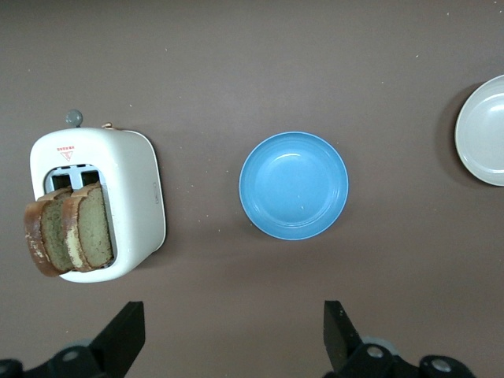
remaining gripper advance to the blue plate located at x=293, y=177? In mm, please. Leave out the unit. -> 410
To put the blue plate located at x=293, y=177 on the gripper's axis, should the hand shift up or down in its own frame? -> up
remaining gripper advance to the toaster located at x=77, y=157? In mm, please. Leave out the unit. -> 260
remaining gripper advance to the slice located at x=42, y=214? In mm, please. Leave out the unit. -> 205
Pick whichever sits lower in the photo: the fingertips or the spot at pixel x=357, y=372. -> the spot at pixel x=357, y=372
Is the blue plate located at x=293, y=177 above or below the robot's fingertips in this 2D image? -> above
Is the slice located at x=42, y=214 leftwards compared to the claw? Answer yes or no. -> yes
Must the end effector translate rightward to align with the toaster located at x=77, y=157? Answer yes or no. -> no
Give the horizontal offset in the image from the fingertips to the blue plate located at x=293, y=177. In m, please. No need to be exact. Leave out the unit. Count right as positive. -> 0.08
